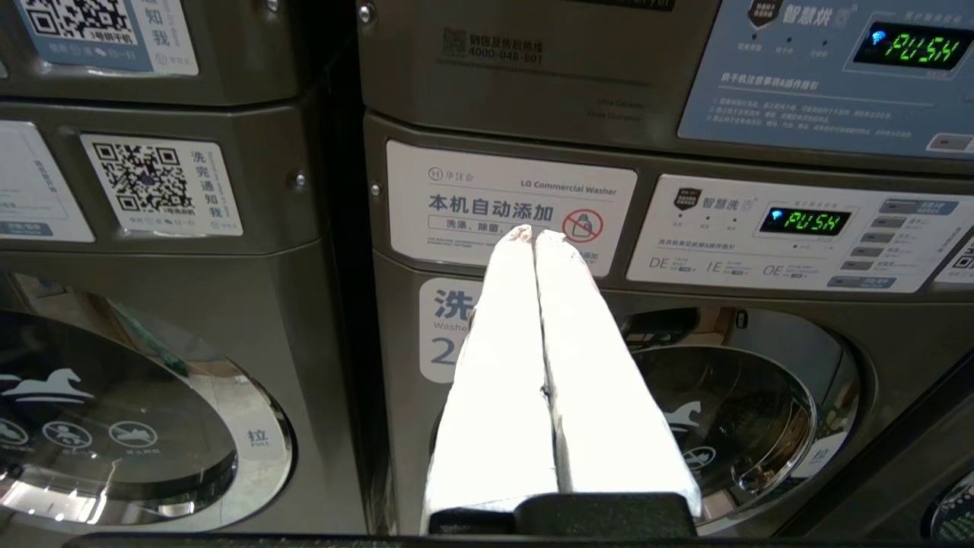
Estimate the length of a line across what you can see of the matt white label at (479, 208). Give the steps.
Physical size ≈ 19.1 cm
Edge pixels: (388, 198), (622, 226)
Size in the image = √((622 - 388)² + (226 - 198)²) = 236 px
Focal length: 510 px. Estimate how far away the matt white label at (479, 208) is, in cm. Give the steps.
Distance from the camera = focal length × physical size / size in the image = 510 × 19.1 / 236 = 41.3 cm
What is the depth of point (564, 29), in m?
0.313
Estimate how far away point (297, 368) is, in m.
0.553
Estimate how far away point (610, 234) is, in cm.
41.5
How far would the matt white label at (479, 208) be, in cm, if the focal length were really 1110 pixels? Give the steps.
Distance from the camera = focal length × physical size / size in the image = 1110 × 19.1 / 236 = 89.8 cm
